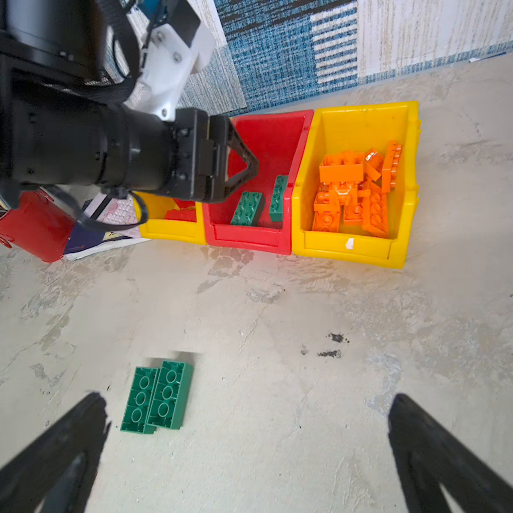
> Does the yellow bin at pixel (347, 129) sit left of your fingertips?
no
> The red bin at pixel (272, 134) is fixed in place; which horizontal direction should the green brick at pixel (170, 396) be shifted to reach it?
right
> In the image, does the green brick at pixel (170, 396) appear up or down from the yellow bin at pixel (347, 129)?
down
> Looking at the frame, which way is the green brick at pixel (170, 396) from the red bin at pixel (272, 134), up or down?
down
